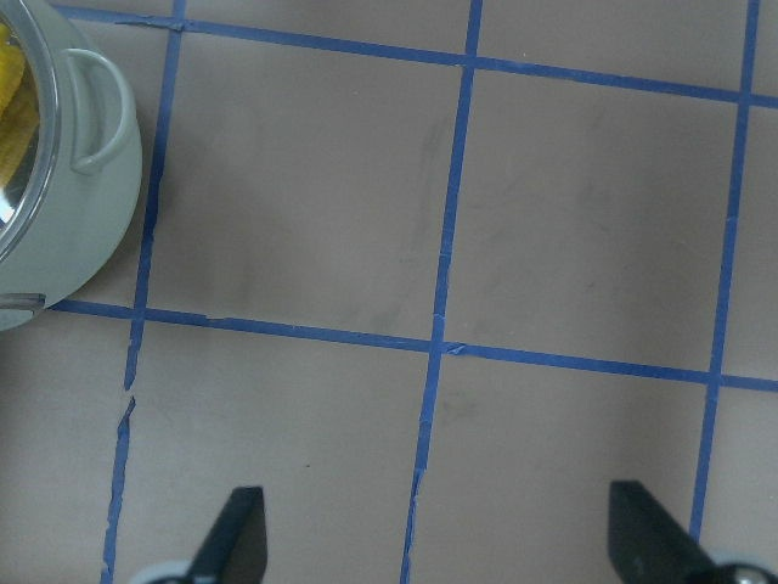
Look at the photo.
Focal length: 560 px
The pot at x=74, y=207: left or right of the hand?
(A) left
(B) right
(A) left

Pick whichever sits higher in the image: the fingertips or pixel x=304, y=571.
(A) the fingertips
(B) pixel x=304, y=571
(A) the fingertips

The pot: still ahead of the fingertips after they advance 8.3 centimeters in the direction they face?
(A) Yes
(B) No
(A) Yes

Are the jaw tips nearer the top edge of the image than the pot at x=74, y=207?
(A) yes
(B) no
(B) no

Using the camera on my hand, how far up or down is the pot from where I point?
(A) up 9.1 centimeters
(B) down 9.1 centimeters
(A) up 9.1 centimeters

